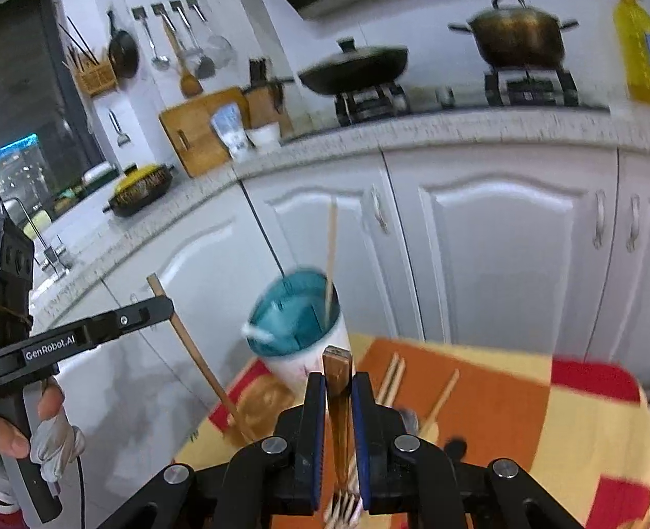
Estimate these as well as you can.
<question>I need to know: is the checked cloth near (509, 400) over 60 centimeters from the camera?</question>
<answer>No.</answer>
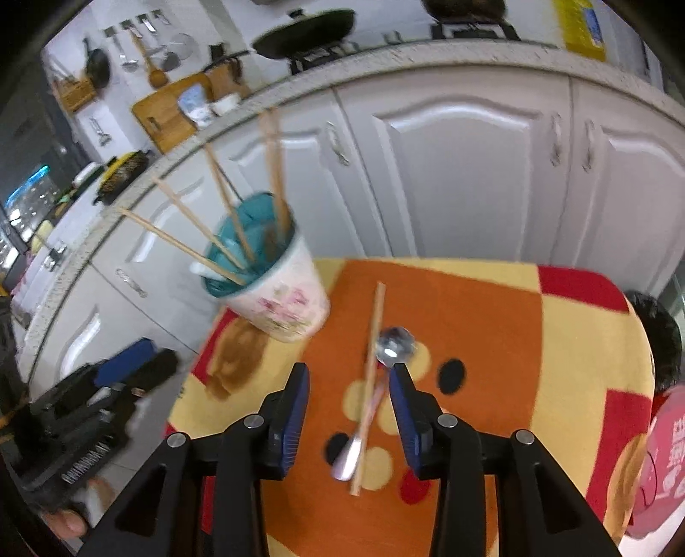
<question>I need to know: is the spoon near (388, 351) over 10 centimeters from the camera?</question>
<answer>Yes.</answer>
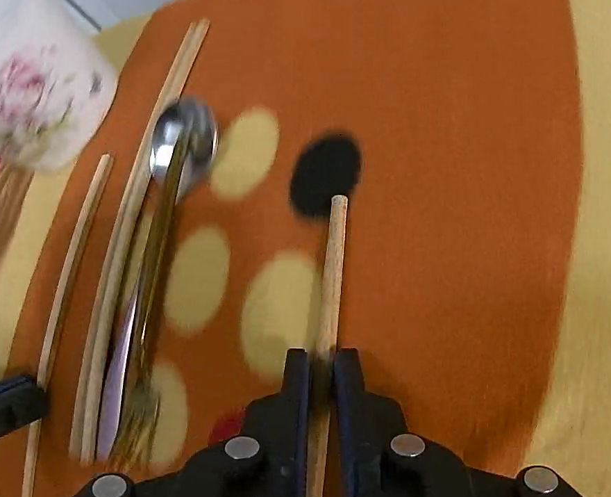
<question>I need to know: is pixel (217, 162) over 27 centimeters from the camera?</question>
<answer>No.</answer>
